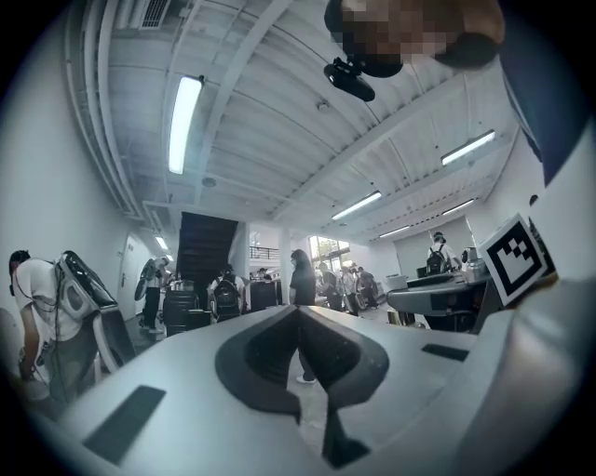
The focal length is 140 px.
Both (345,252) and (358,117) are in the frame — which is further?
(345,252)

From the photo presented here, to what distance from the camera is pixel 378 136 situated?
142.2 cm

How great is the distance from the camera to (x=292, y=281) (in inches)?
61.70

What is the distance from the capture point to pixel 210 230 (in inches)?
125.99

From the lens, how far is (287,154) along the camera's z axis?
1.890 metres

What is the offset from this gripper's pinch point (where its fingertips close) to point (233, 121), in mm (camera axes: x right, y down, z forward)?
(-756, -1414, 1175)

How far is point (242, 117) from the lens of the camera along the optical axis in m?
1.268

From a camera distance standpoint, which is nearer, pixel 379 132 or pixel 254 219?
pixel 379 132

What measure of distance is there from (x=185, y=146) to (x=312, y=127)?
4.875 feet

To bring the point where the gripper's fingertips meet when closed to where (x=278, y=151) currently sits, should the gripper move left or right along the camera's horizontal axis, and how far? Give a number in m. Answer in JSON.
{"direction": "left", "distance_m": 0.269}

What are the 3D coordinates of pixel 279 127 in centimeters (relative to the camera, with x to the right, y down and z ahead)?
(-21.5, -135.5, 147.4)

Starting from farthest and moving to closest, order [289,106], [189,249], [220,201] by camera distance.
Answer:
[189,249]
[220,201]
[289,106]

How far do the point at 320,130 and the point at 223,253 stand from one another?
389.0 centimetres

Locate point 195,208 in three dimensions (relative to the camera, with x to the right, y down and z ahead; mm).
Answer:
(-2004, -560, 2382)

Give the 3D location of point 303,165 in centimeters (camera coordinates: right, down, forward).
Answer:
(9.3, -115.9, 210.5)

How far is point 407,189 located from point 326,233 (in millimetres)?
2696

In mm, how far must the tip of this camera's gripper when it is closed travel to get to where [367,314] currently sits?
4690

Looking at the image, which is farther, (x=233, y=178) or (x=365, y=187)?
(x=365, y=187)

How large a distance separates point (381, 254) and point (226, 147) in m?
6.254

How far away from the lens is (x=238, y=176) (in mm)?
2157

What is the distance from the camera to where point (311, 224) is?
4.296 meters

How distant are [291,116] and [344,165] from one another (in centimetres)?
97.8

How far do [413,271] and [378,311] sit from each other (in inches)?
104.52

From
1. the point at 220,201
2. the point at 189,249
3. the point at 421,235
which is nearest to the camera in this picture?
the point at 220,201

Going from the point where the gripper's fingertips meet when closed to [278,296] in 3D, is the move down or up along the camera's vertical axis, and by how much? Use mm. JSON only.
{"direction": "down", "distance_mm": 1341}

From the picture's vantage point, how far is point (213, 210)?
2.578 meters

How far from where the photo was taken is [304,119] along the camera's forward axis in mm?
1394
